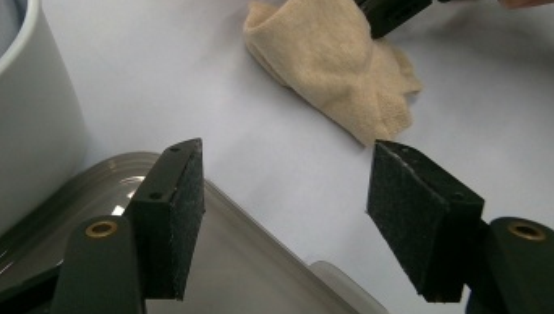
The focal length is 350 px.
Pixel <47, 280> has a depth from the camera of 0.065 m.
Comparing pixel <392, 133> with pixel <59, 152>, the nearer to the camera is pixel <59, 152>.
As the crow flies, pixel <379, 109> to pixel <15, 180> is 0.152 m.
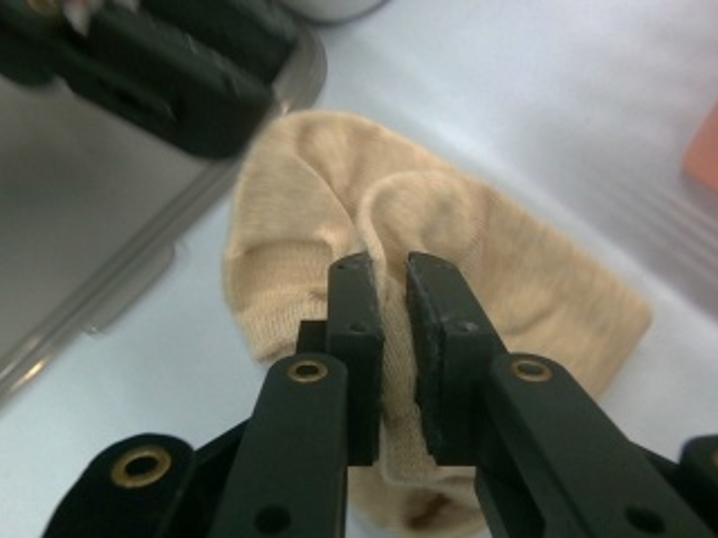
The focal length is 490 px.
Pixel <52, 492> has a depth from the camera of 0.155 m.
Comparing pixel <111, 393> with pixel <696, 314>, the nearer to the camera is pixel <696, 314>.
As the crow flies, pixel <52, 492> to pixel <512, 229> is 0.163 m.
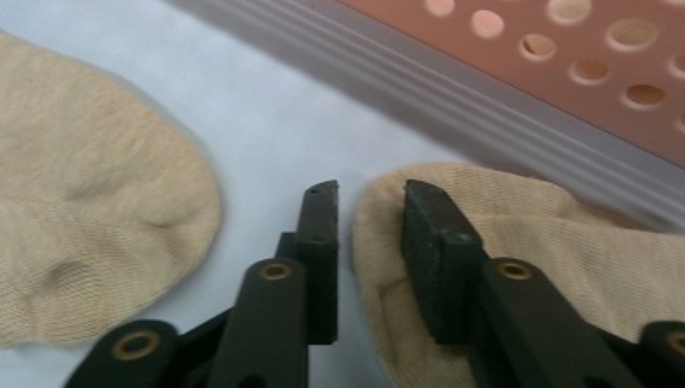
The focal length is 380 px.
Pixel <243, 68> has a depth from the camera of 0.129 m.
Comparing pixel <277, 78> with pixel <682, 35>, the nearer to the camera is pixel <682, 35>.
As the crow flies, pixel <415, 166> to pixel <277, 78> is 0.056 m.
